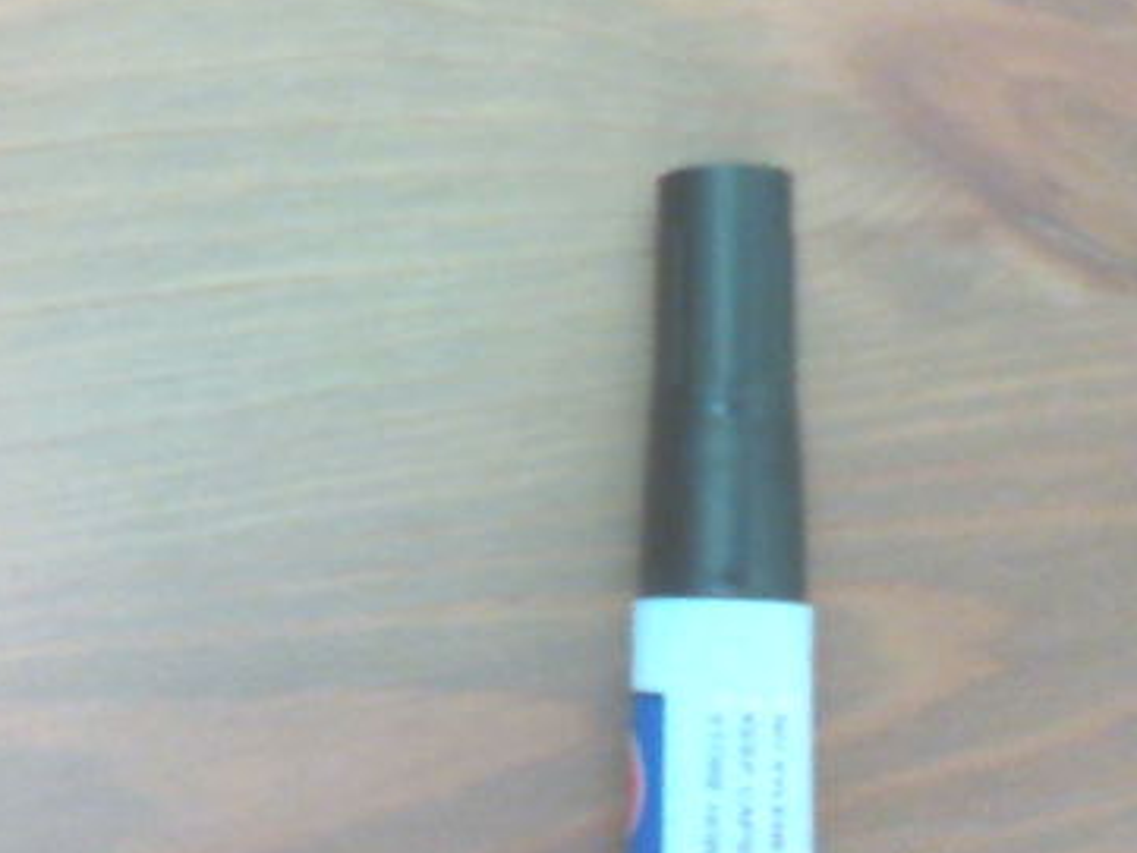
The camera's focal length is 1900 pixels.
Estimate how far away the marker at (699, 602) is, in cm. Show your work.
True size ≈ 1.7 cm
Edge pixels: (637, 602), (804, 602)
Size in pixels = 804 - 637 = 167 px
Distance = focal length * true size / size in pixels = 1900 * 1.7 / 167 = 19.3 cm
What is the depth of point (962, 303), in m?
0.213
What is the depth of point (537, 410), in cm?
20.9
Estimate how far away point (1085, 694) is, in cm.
20.4
